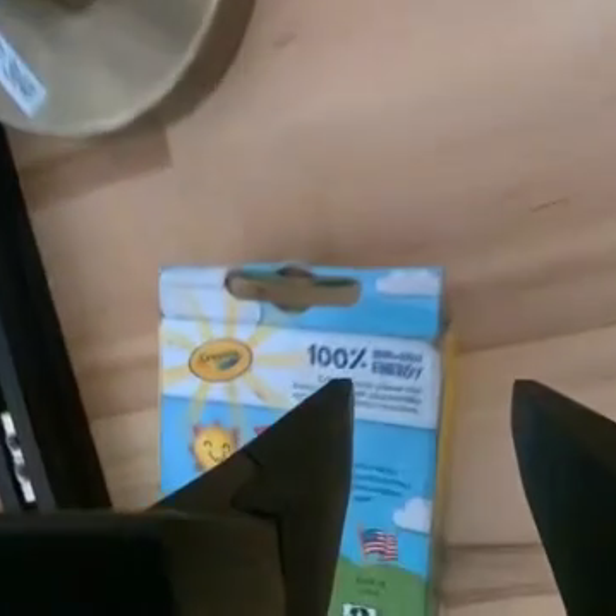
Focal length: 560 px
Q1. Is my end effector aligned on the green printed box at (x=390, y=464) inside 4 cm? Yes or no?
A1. yes

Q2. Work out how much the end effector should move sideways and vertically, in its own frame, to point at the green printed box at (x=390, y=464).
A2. left by 0.9 cm, down by 2.1 cm

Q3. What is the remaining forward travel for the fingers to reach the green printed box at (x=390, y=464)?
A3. 1.2 cm

